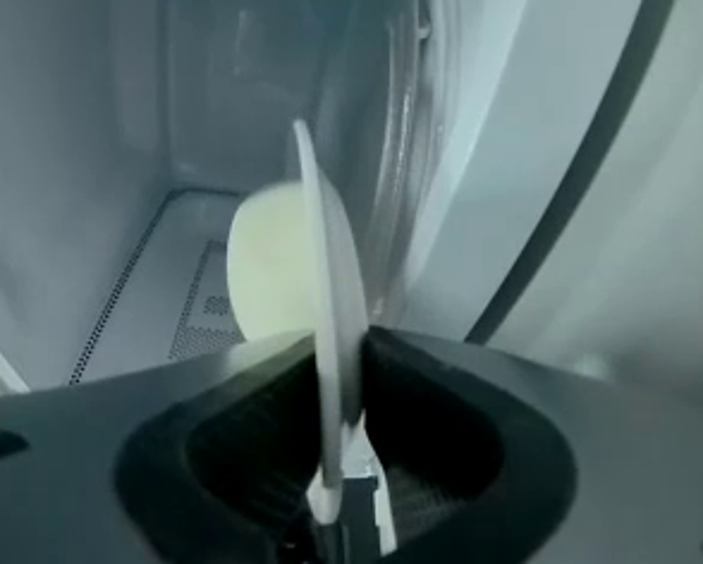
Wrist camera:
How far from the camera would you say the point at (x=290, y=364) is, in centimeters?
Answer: Maybe 9.7 cm.
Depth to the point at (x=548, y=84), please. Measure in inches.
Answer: I'd say 2.6 in.
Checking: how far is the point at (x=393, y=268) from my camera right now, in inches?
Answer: It's roughly 5.1 in from the lens.
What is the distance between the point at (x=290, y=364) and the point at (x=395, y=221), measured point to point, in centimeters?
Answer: Just about 6.0 cm.
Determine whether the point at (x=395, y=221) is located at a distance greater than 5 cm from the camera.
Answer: Yes
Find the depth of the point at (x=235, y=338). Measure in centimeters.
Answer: Roughly 30.1 cm.
